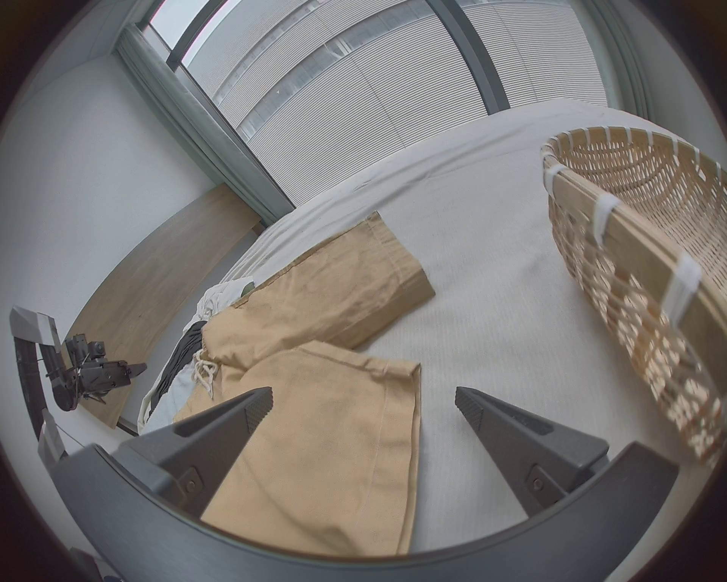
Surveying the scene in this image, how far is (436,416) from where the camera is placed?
3.79 inches

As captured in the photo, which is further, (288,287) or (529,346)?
(288,287)

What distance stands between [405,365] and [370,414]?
4.0cm

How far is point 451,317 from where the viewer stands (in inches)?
5.31

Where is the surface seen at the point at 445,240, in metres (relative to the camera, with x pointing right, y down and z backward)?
(0.089, -0.055, -0.197)

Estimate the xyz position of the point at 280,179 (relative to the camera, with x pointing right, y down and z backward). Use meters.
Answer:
(-0.570, -0.775, -1.174)

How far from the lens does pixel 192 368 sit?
13.84 inches

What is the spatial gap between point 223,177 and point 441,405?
62.55 inches

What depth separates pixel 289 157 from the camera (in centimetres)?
106.0

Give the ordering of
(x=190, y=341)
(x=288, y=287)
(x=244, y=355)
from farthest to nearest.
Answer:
(x=190, y=341) > (x=288, y=287) > (x=244, y=355)

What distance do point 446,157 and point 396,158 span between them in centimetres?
39.0

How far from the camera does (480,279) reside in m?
0.140

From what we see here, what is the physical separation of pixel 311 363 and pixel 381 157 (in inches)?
45.97

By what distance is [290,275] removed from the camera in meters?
0.373

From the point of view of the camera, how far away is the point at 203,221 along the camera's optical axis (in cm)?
93.1

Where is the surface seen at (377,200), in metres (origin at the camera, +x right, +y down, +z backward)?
(0.031, -0.190, -0.386)

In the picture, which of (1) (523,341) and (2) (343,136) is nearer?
(1) (523,341)

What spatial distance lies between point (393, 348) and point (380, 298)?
42 millimetres

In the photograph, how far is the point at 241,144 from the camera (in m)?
0.976

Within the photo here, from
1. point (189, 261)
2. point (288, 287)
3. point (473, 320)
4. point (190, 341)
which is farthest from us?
point (189, 261)

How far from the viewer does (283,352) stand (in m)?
0.163

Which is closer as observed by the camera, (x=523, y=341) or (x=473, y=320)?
(x=523, y=341)

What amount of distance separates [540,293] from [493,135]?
19.96 inches
